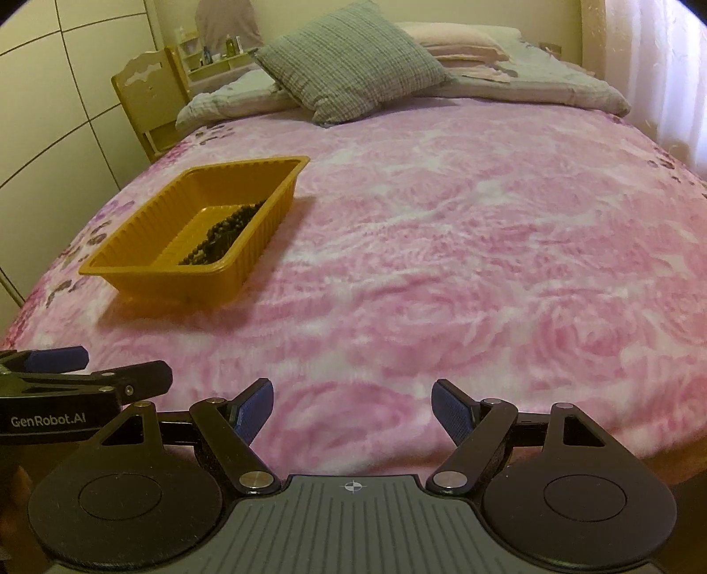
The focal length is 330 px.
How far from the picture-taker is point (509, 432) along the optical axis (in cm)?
7.7

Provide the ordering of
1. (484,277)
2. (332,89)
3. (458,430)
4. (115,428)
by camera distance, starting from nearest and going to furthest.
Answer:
(115,428), (458,430), (484,277), (332,89)

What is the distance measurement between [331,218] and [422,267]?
0.154 metres

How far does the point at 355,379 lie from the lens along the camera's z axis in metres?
0.222

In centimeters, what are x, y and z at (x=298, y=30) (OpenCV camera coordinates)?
(-15.4, -78.0, 68.5)

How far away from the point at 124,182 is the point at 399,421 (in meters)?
2.055

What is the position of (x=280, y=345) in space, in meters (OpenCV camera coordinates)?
(-0.056, 0.031, 0.252)

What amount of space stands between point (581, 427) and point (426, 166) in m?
0.502

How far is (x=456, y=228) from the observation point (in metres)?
0.358

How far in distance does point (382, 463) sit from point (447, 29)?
115.2 cm

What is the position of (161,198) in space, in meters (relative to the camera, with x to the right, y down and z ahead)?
(-0.270, -0.150, 0.392)

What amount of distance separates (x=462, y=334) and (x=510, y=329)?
40 mm

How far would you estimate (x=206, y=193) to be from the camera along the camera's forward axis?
1.520ft

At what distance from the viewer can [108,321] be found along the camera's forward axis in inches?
12.09

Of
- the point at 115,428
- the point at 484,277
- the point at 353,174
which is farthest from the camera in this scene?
the point at 353,174

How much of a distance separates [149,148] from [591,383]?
6.117ft

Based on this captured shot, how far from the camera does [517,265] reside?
297mm

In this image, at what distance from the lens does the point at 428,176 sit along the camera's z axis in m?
0.468

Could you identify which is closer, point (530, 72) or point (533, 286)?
point (533, 286)

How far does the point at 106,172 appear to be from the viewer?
4.453 feet

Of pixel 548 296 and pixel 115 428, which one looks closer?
pixel 115 428

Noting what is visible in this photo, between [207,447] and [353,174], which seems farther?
[353,174]

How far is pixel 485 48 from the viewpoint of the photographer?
2.345 feet
